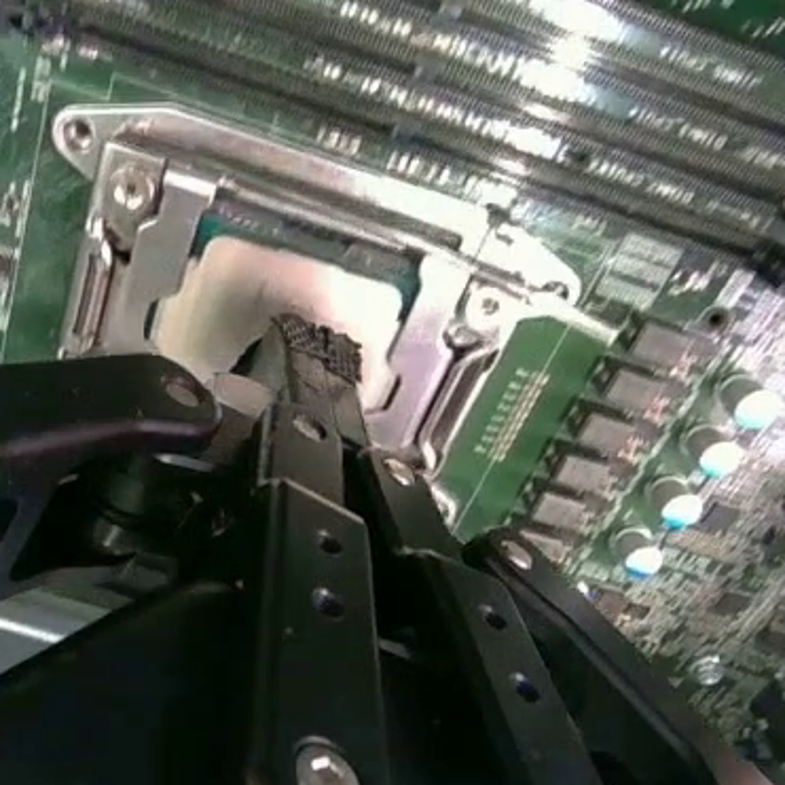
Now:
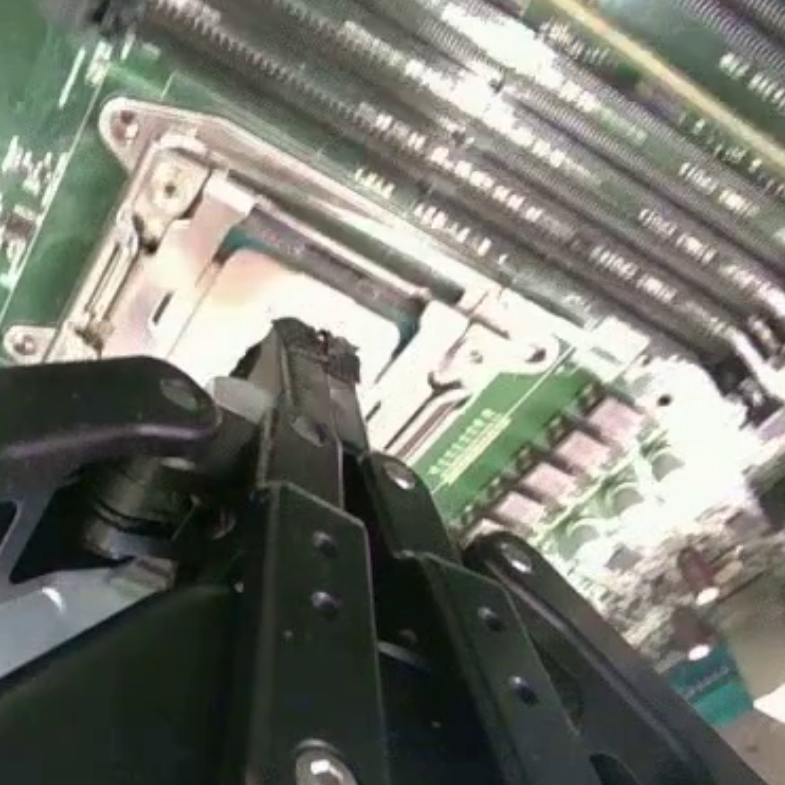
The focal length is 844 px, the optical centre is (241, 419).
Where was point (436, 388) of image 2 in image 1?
[456, 350]
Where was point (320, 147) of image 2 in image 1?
[273, 116]
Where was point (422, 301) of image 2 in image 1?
[416, 257]
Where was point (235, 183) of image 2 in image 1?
[195, 169]
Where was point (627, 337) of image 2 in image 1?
[654, 253]
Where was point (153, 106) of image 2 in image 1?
[100, 110]
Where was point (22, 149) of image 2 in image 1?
out of view
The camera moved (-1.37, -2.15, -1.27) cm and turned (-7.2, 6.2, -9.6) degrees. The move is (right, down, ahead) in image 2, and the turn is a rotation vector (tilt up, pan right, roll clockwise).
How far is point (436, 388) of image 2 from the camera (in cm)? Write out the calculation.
Match in image 1: (456, 350)
Lens distortion: small
With the camera's turn undone = (456, 350) rotated by (7.2, -6.2, 9.6) degrees = (381, 274)
Parallax in y = 274 - 388 = -114 px
Pixels from centre = 274 - 419 = -145 px
Depth = (focal length · move down - pixels from centre · move ahead) / parallax = (844 · (-2.15) - (-145) · (-1.27)) / (-114) = (-1814.6 - 184.15) / (-114) = -1998.75 / (-114) = 17.5 cm
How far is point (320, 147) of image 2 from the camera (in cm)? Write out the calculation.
Match in image 1: (273, 116)
Lens distortion: small
With the camera's turn undone = (273, 116) rotated by (7.2, -6.2, 9.6) degrees = (243, -7)
Parallax in y = -7 - 147 = -154 px
Pixels from centre = -7 - 419 = -426 px
Depth = (focal length · move down - pixels from centre · move ahead) / parallax = (844 · (-2.15) - (-426) · (-1.27)) / (-154) = (-1814.6 - 541.02) / (-154) = -2355.62 / (-154) = 15.3 cm
